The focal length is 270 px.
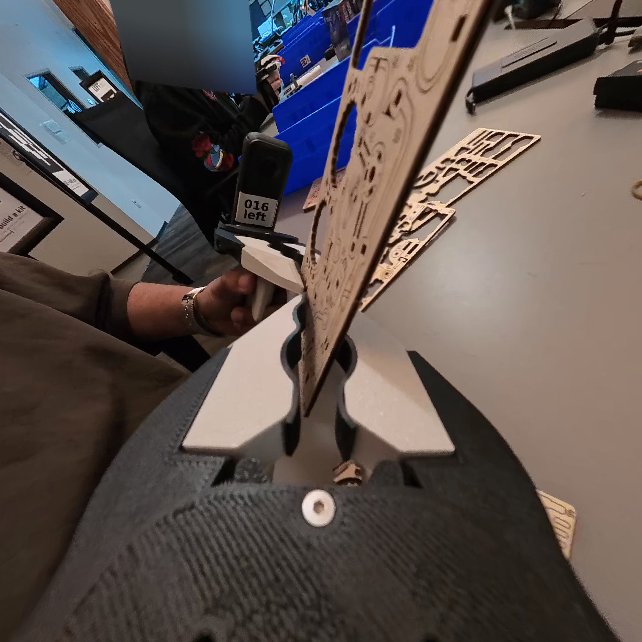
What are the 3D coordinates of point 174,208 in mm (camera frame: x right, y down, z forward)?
(-2440, -1879, 4506)

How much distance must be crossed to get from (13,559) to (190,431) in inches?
8.68

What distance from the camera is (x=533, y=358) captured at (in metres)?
0.184

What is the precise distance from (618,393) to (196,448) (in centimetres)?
21.6

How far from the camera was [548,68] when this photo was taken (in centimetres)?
34.5

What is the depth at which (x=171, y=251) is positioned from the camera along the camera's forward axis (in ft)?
10.844

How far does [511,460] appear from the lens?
2.44 inches

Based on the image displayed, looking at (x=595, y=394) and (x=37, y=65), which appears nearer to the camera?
(x=595, y=394)

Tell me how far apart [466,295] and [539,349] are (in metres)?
0.069

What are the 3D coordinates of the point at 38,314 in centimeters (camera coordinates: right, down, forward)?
(-28.1, -0.6, 27.0)

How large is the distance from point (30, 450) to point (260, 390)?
0.244 metres

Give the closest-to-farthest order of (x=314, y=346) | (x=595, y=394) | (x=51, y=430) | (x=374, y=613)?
(x=374, y=613) → (x=314, y=346) → (x=595, y=394) → (x=51, y=430)

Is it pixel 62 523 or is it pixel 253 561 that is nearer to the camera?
pixel 253 561

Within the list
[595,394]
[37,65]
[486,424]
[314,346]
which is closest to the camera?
[486,424]

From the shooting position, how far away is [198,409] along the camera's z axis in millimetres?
73

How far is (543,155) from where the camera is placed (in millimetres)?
279

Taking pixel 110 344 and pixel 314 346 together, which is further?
pixel 110 344

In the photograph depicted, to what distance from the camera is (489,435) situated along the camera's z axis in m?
0.067

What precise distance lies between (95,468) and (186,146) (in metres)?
1.043

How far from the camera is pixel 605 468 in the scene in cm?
14.1

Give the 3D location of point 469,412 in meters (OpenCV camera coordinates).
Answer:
(0.039, 0.024, 0.073)

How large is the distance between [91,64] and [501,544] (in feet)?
21.276

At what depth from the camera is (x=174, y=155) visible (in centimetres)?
96.1
